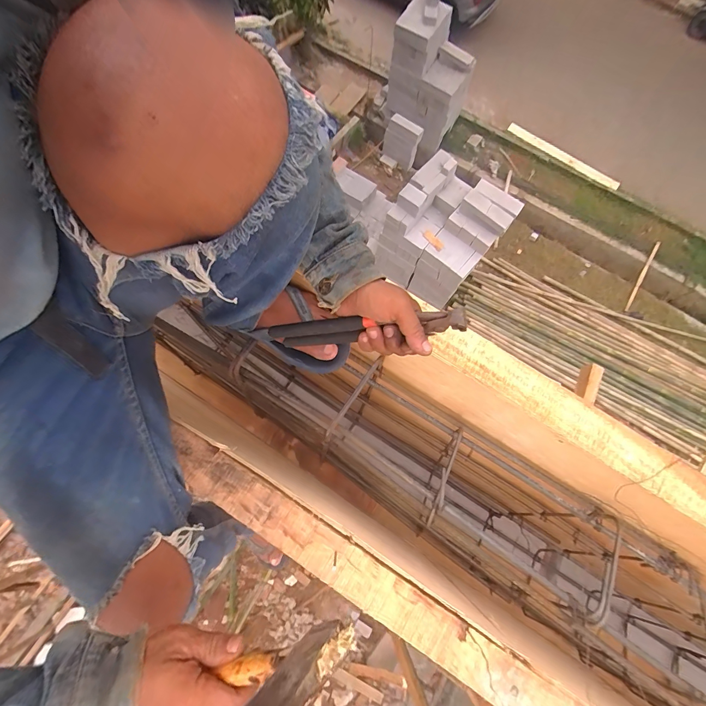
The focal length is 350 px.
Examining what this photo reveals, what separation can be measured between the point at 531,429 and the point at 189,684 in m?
0.446

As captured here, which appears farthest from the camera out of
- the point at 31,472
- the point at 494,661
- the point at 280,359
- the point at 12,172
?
the point at 280,359

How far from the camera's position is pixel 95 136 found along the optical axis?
137 millimetres

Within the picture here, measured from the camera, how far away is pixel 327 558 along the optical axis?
429 millimetres

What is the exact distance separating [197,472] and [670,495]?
0.588m

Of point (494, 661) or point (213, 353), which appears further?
point (213, 353)

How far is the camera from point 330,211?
1.108 feet

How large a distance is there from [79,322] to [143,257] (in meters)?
0.198

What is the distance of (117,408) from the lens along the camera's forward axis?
0.371 metres

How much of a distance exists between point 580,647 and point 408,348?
92.9cm

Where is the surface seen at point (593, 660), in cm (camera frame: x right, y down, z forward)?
(53.5, 68.4, 77.1)

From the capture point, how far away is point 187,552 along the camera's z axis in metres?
0.426

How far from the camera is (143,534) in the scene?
0.381 meters

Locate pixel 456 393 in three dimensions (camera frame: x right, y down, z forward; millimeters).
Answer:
(153, 60, 514)

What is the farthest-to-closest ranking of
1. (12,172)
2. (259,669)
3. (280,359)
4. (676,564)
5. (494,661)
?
1. (280,359)
2. (676,564)
3. (494,661)
4. (259,669)
5. (12,172)

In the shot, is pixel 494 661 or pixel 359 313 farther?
pixel 494 661

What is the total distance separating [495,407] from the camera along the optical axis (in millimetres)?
480

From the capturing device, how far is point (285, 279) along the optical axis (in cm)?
32.0

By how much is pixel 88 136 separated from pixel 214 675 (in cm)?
37.0

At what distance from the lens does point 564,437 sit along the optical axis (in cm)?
44.1

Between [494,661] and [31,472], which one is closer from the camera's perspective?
[31,472]

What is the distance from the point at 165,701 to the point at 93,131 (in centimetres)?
36.8

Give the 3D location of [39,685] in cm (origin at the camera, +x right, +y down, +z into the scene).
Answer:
(-22.8, 24.2, 25.2)
